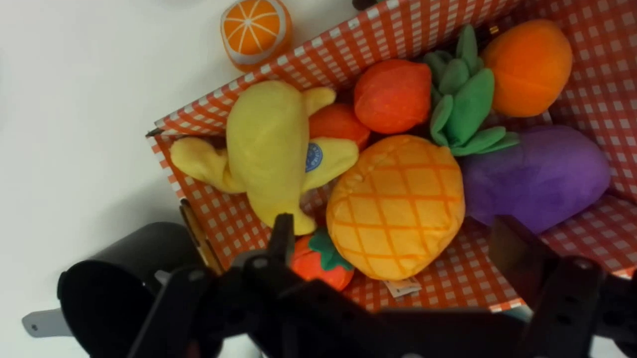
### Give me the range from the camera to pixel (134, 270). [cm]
26.1 cm

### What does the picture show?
A robot gripper is over an open box of plush fruit and vegetable toys, with an orange-slice toy and a black container on the white surface outside it.

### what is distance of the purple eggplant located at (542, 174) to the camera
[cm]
21.0 cm

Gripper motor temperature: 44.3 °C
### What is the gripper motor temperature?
The gripper motor temperature is 44.3 °C.

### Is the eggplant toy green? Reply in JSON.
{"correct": false, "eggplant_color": "purple"}

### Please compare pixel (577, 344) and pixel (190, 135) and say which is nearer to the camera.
Pixel (577, 344)

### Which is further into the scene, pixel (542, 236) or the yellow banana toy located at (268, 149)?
Pixel (542, 236)

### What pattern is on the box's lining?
The lining has a red and white checked pattern.

